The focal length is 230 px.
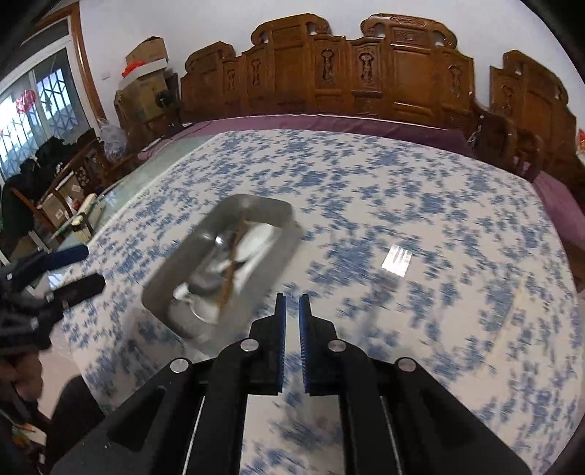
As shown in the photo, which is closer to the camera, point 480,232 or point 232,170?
point 480,232

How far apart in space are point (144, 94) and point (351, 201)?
1.955 m

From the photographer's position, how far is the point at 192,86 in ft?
4.509

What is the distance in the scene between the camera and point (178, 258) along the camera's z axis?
0.891 feet

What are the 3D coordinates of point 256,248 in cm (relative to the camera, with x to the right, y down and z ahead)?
(-4.5, 0.2, 29.1)

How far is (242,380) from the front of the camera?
2.46 inches

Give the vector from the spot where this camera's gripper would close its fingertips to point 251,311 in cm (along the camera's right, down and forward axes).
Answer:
(-4.6, 3.5, 11.2)

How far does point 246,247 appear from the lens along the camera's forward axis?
295 millimetres

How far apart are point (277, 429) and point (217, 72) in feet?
6.161

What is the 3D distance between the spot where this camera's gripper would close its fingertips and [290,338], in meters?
0.114

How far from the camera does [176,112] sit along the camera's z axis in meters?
1.508

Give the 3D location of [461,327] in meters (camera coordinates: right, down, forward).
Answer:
(0.195, 0.092, 0.190)

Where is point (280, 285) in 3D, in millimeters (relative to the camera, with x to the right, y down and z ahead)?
(-13, 48, 272)

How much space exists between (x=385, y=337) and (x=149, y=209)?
54.0 centimetres

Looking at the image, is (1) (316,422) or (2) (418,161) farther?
(2) (418,161)

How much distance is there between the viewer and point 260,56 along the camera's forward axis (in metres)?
1.050

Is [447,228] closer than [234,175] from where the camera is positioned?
Yes

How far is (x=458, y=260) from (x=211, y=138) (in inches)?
32.76

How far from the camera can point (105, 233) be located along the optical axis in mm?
438

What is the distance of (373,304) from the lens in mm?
236

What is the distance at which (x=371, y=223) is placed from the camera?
0.321 m

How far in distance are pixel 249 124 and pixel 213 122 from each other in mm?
444

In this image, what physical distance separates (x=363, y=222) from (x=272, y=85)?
1291 millimetres

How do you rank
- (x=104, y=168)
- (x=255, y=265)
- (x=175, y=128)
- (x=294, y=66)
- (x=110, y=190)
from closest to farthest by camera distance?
(x=255, y=265) < (x=110, y=190) < (x=294, y=66) < (x=104, y=168) < (x=175, y=128)

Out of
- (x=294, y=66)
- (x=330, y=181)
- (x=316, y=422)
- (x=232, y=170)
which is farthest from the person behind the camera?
(x=294, y=66)

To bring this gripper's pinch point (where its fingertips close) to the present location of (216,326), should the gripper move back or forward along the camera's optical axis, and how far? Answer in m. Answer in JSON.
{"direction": "forward", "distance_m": 0.062}

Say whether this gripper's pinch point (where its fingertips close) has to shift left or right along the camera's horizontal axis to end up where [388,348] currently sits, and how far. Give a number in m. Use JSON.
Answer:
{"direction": "right", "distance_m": 0.099}
